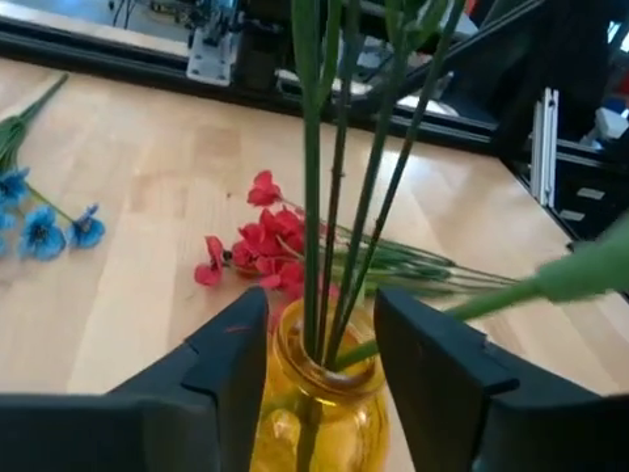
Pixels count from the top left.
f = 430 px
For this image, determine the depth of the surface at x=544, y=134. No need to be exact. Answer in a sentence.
In camera coordinates, the surface at x=544, y=134 has a depth of 57 cm.
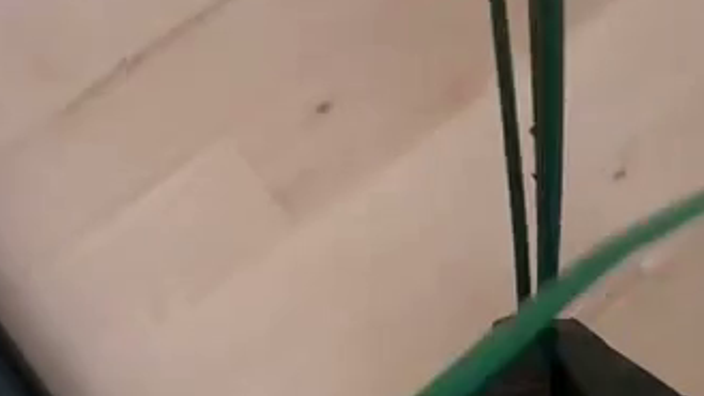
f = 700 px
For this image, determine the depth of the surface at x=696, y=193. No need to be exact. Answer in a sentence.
In camera coordinates, the surface at x=696, y=193 has a depth of 25 cm.
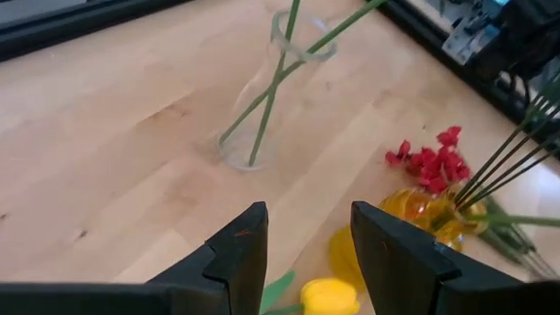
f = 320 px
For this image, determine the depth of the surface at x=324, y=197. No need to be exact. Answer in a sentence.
In camera coordinates, the surface at x=324, y=197 has a depth of 32 cm.
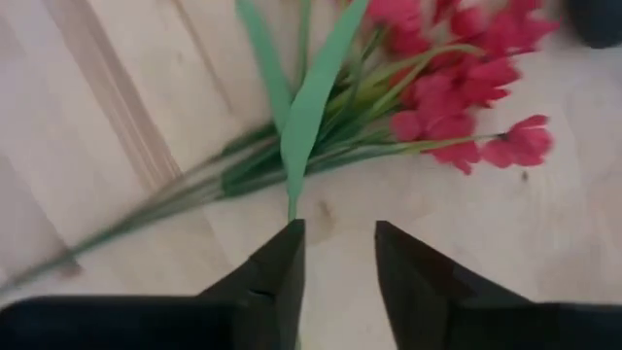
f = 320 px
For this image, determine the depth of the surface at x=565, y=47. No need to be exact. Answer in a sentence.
In camera coordinates, the surface at x=565, y=47 has a depth of 18 cm.
